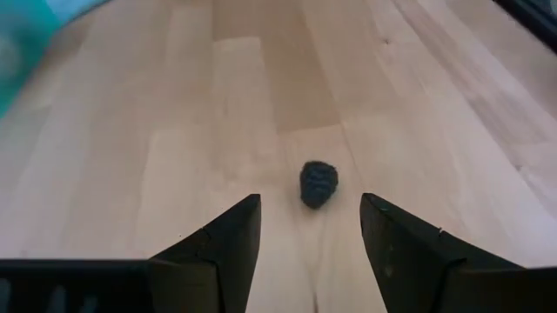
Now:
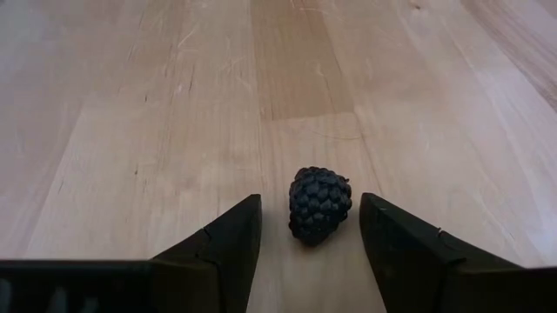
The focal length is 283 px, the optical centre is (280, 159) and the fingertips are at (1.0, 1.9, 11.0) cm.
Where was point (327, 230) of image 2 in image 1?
[324, 198]
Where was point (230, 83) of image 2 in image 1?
[254, 106]
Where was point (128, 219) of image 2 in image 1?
[197, 201]
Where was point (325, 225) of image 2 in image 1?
[322, 194]
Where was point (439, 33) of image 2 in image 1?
[402, 62]
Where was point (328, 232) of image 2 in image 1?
[324, 199]
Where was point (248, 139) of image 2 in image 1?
[269, 146]
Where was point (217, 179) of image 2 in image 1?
[251, 173]
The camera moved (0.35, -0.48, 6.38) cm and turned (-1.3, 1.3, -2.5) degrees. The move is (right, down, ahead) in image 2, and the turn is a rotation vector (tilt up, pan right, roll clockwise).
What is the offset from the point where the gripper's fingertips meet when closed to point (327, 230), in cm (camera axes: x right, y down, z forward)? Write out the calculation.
In image 1: (324, 198)
Lens distortion: small
With the camera's turn undone = (324, 198) rotated by (1.3, -1.3, 2.5) degrees = (316, 193)
Disparity in y = 193 - 230 = -37 px
Pixels from centre = 193 - 159 = 34 px
Depth = (focal length * move down - pixels from centre * move ahead) / disparity = (283 * (-0.48) - 34 * 6.38) / (-37) = (-135.84 - 216.92) / (-37) = -352.76 / (-37) = 9.5 cm
Right of the camera = (x - centre x) * depth / focal length = (327 - 280) * 9.5 / 283 = 1.6 cm
Down from the camera = (y - centre y) * depth / focal length = (230 - 159) * 9.5 / 283 = 2.4 cm
Offset = (right, down, depth) - fingertips = (1.6, 2.4, 9.5) - (1.0, 1.9, 11.0) = (0.6, 0.5, -1.5) cm
Is that point where the fingertips would close? yes
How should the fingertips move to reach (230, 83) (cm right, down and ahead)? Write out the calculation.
In image 1: (254, 106)
Lens distortion: small
With the camera's turn undone = (254, 106) rotated by (1.3, -1.3, 2.5) degrees = (250, 98)
Disparity in x = 250 - 230 = 20 px
Pixels from centre = 250 - 280 = -30 px
Depth = (focal length * move right - pixels from centre * move ahead) / disparity = (283 * 0.35 - (-30) * 6.38) / 20 = (99.05 - (-191.4)) / 20 = 290.45 / 20 = 14.5 cm
Right of the camera = (x - centre x) * depth / focal length = (230 - 280) * 14.5 / 283 = -2.6 cm
Down from the camera = (y - centre y) * depth / focal length = (83 - 159) * 14.5 / 283 = -3.9 cm
Offset = (right, down, depth) - fingertips = (-2.6, -3.9, 14.5) - (1.0, 1.9, 11.0) = (-3.6, -5.8, 3.5) cm
Is that point where the fingertips would close? no
